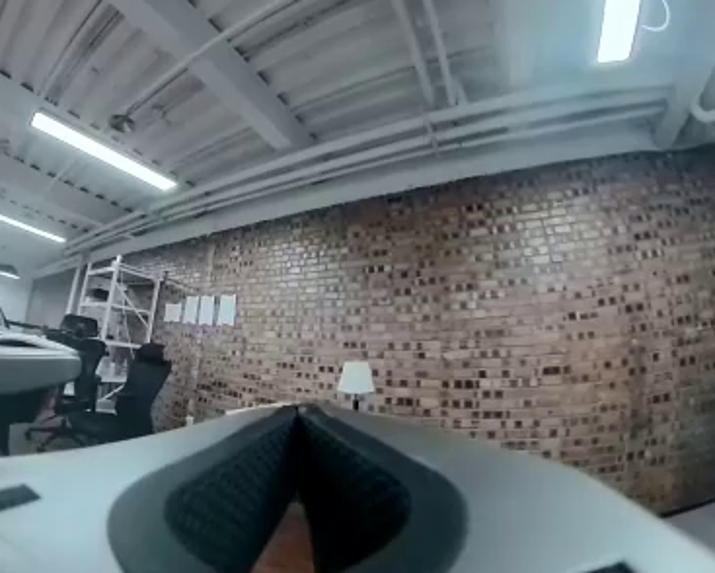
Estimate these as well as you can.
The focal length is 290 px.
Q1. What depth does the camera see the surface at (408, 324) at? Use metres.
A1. 1.92 m

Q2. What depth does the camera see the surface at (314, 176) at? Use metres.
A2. 2.15 m

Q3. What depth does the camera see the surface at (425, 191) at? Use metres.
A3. 2.06 m

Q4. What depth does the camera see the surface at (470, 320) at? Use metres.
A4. 1.79 m

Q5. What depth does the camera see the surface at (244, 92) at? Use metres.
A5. 1.41 m

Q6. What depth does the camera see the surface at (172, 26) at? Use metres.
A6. 0.89 m

